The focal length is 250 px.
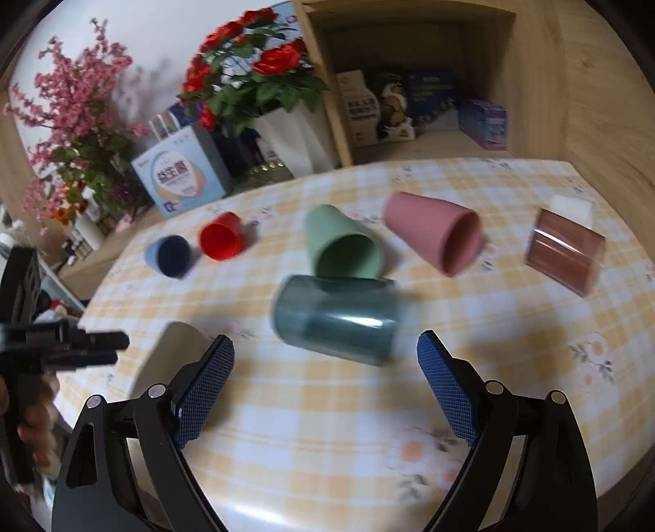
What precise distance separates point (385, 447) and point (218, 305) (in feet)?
0.85

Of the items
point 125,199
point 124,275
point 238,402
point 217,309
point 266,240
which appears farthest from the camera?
point 125,199

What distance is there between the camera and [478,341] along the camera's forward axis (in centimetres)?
19.0

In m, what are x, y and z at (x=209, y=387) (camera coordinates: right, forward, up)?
(-0.045, 0.087, -0.046)

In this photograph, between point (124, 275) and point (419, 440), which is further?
point (124, 275)

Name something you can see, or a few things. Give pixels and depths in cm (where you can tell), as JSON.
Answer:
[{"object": "brown see-through cup", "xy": [565, 252]}, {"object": "pink cup", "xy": [436, 235], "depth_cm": 21.5}, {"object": "dark teal see-through cup", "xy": [336, 319]}, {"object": "green cup", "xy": [342, 244]}]

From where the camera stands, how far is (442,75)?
1.647 feet

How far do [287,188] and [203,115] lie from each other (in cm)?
25.1

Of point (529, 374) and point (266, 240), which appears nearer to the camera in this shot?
point (529, 374)

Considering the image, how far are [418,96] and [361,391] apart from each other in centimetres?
74.5

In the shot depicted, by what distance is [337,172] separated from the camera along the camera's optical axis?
495 millimetres

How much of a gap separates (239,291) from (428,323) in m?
0.23

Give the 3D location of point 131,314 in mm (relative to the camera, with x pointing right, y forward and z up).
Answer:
(-352, 363, -78)

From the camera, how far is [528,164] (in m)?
0.36

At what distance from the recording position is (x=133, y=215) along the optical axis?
881 mm

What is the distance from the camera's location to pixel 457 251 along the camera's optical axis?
0.25 m

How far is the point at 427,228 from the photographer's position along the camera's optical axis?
0.745 feet

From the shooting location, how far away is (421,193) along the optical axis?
37.1cm
